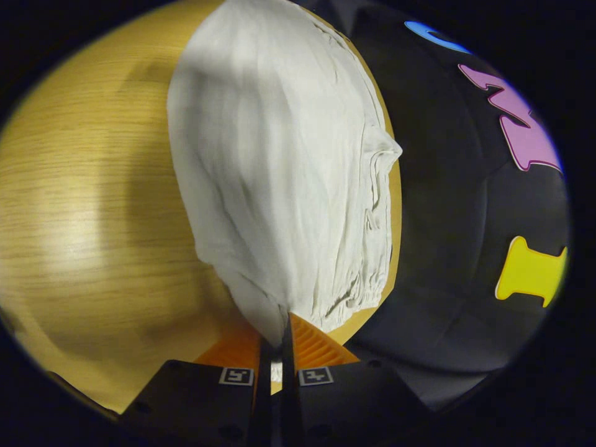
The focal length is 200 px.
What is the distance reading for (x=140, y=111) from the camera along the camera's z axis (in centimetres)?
6.3

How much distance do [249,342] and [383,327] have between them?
47.9 cm

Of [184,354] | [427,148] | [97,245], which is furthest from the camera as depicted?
[427,148]

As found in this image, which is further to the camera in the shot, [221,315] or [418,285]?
[418,285]

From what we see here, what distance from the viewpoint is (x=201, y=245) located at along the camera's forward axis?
0.09m

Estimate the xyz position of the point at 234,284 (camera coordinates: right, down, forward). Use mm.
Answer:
(-35, 39, 103)

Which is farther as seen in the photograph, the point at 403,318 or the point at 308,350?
the point at 403,318

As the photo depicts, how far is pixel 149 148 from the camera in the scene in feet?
0.23

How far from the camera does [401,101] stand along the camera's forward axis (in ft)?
1.28

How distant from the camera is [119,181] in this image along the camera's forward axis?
6.1cm

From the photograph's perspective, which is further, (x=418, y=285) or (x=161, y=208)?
(x=418, y=285)

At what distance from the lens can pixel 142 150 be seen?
0.07 metres

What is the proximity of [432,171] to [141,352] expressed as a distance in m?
0.55

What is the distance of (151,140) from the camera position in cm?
7.1

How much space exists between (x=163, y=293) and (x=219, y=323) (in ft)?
0.14

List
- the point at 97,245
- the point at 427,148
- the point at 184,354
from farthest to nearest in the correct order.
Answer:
the point at 427,148, the point at 184,354, the point at 97,245

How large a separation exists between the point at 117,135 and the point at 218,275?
103 millimetres

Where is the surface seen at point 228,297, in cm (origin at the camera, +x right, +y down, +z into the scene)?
(-4.0, 5.0, 10.5)

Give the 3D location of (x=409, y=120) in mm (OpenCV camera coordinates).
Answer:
(301, -299, 390)

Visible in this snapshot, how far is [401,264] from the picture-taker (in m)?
0.45

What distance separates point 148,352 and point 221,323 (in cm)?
5.2

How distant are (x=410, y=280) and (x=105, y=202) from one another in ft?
1.78

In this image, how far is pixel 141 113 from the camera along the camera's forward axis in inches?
2.51
